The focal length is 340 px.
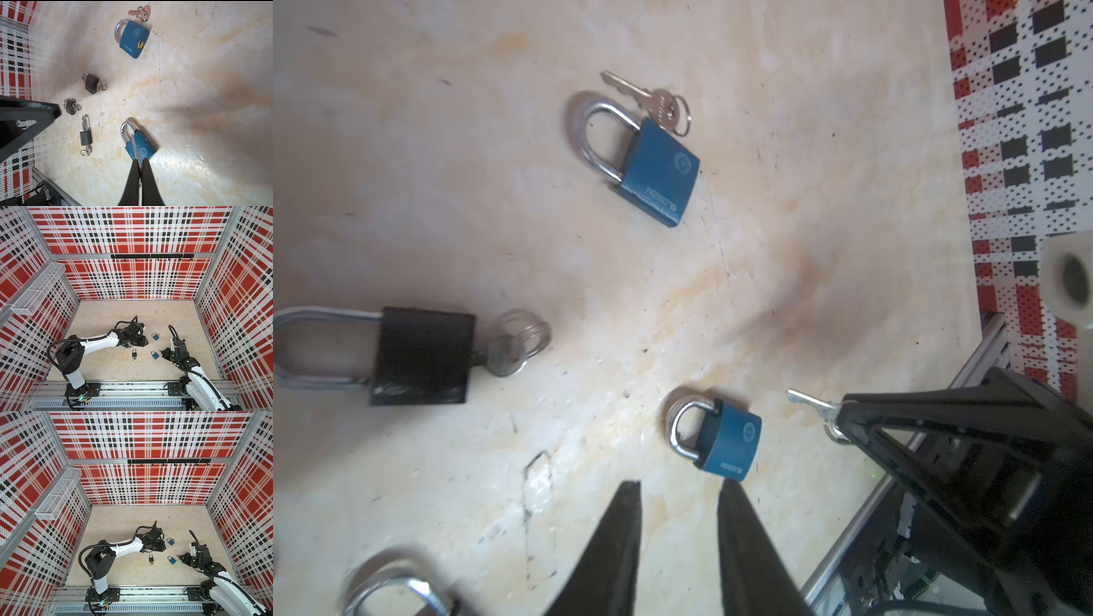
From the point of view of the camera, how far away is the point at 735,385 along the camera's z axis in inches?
8.53

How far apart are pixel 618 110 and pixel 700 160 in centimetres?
5.4

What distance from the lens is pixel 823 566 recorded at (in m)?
0.27

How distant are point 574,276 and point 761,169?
0.14 meters

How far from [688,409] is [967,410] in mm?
131

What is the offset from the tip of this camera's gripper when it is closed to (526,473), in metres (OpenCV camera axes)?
(-0.067, 0.018, 0.057)

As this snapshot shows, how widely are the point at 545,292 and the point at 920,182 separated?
1.176 feet

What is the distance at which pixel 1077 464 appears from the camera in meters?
0.13

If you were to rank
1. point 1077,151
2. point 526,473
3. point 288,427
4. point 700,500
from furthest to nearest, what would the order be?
point 1077,151
point 700,500
point 526,473
point 288,427

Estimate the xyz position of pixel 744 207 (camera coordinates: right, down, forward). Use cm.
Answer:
(3.8, -5.8, 21.4)

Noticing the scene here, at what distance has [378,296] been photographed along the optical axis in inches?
4.80

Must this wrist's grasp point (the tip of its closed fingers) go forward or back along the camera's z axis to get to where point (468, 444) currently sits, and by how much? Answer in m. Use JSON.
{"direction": "forward", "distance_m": 0.045}

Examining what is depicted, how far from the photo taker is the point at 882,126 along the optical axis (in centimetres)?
29.4

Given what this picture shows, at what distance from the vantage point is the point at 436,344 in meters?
0.12

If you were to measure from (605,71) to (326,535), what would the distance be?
0.663 ft

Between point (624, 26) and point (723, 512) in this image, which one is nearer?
point (723, 512)

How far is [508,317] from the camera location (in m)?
0.14

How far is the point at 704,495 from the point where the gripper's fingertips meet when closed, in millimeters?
126

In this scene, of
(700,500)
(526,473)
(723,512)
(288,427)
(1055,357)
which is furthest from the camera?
(1055,357)

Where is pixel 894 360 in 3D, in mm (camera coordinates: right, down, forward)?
(195, 45, 322)

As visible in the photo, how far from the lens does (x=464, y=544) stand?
0.460 ft

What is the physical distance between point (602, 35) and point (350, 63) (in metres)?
0.10

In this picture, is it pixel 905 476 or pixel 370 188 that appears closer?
pixel 370 188

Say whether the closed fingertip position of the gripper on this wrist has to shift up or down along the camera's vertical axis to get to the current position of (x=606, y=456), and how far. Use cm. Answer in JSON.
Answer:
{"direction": "down", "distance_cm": 1.9}

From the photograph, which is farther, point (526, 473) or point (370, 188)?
point (526, 473)

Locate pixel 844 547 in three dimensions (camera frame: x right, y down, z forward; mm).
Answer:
(130, 180, 283)

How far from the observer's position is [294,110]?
10.8 centimetres
